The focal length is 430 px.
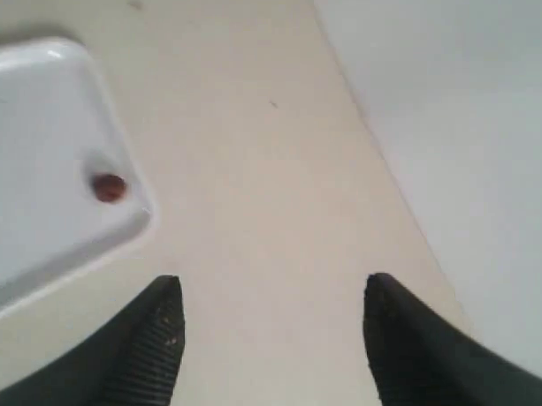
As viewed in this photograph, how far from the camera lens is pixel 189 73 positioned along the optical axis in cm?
41.6

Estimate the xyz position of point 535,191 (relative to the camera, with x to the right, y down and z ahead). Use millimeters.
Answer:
(258, -11, 431)

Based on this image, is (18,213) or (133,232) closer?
(18,213)

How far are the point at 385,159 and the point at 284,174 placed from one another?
0.506 ft

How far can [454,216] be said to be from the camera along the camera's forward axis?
52.5cm

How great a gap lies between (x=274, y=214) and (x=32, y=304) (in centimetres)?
22.9

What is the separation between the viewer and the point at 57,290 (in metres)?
0.350

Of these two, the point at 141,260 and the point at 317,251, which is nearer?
the point at 141,260

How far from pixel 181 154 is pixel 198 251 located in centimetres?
9.2

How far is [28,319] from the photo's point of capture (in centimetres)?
33.9

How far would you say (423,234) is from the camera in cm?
57.6

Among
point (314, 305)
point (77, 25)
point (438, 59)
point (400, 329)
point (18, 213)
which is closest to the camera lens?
point (400, 329)

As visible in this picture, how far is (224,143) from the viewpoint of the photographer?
1.415 ft

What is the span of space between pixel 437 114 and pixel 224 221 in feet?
0.830

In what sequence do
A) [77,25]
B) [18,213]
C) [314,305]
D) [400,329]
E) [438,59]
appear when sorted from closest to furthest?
[400,329]
[18,213]
[77,25]
[438,59]
[314,305]

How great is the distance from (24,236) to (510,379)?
353 millimetres

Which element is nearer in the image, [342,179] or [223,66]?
[223,66]

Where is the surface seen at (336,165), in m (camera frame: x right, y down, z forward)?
(0.076, -0.044, 0.503)

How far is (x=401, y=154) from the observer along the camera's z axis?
534 millimetres

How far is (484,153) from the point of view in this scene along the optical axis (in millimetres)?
448

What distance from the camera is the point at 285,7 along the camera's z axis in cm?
47.8

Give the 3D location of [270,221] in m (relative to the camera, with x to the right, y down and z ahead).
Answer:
(-0.001, 0.020, 0.453)
